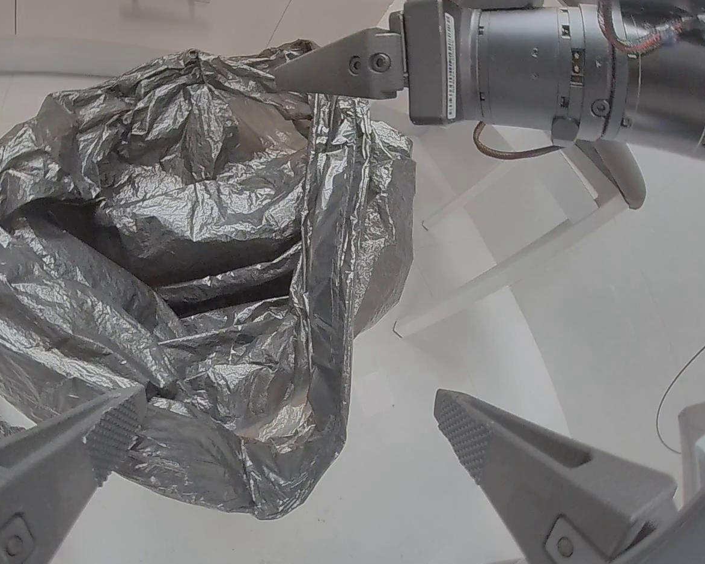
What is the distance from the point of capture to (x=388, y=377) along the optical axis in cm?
54.1

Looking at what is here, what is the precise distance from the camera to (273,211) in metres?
0.181

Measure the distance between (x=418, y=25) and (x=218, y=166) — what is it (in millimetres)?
155

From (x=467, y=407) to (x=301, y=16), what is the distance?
653 mm

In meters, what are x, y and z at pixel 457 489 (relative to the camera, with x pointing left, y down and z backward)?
(-0.211, 0.389, -0.536)

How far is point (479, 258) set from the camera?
97.3 centimetres

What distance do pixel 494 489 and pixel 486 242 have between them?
3.573 ft

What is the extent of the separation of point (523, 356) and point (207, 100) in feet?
3.382

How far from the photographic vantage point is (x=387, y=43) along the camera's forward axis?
0.099 m

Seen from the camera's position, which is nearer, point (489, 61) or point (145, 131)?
point (489, 61)

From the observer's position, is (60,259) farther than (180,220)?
No

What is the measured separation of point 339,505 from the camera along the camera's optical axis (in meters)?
0.387

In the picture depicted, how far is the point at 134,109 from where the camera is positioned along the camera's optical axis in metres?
0.148

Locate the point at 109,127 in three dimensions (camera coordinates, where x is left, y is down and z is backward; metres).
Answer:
(0.148, -0.095, -0.139)

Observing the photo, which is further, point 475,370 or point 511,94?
point 475,370

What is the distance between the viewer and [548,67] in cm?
9.7

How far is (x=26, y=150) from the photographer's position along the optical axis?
3.35 inches

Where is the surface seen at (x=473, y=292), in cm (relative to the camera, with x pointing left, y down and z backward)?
(-18.6, 1.8, -47.7)

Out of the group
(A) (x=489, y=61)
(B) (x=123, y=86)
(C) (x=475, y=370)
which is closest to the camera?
(A) (x=489, y=61)

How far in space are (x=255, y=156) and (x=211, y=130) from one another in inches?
1.64

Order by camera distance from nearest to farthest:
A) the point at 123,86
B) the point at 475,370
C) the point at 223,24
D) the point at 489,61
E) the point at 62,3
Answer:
the point at 489,61, the point at 123,86, the point at 62,3, the point at 223,24, the point at 475,370

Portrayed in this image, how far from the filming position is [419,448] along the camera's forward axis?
20.39 inches

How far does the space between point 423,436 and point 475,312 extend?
0.402 meters
